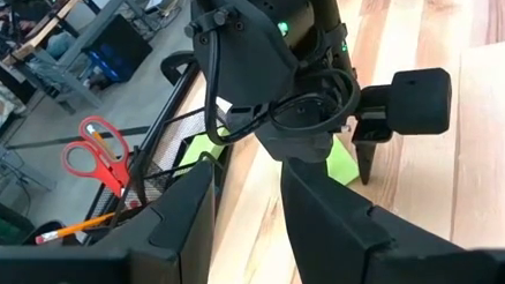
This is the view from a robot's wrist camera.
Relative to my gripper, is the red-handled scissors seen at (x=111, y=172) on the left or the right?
left

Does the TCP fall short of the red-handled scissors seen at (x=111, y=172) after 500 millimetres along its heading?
No

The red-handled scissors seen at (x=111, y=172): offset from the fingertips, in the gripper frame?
137 millimetres to the left, 164 millimetres down and 296 millimetres forward

